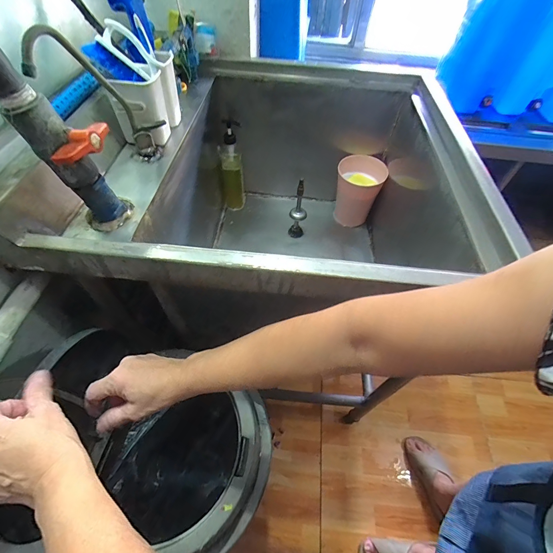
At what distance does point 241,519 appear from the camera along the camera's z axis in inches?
19.89

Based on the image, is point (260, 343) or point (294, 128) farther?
point (294, 128)

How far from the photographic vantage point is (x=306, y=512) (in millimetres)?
957

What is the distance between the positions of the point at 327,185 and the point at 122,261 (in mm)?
953

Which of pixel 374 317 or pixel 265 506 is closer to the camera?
pixel 374 317

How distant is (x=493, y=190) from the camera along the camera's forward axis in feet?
1.600

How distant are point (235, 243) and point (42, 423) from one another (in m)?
0.708

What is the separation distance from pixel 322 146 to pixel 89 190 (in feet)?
2.732

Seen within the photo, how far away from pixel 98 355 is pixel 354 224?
85.1 centimetres

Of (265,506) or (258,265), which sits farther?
(265,506)

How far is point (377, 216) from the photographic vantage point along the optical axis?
1.006 metres

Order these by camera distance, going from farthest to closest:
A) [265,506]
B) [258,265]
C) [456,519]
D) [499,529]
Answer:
1. [265,506]
2. [456,519]
3. [499,529]
4. [258,265]

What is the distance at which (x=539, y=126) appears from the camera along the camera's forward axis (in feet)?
4.253

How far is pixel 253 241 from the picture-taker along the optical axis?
0.955 metres

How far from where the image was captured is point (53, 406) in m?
0.296

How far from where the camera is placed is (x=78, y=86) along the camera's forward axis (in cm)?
50.7

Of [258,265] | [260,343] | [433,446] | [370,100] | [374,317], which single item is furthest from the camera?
[433,446]

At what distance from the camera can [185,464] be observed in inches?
29.96

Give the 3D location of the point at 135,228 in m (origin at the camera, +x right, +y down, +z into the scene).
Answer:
(-0.211, -0.072, 0.442)

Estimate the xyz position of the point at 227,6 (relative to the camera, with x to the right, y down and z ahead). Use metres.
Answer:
(-0.124, -0.686, 0.751)

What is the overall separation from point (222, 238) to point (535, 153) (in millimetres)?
1322

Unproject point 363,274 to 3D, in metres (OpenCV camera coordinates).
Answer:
(0.108, -0.002, 0.368)

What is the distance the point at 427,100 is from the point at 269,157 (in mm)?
533
